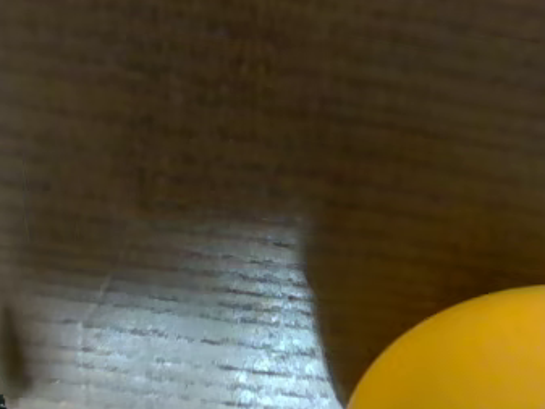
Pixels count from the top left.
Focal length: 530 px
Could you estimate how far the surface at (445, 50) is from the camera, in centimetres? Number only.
8
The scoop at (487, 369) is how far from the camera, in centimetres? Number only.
7
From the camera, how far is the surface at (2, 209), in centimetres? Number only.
8
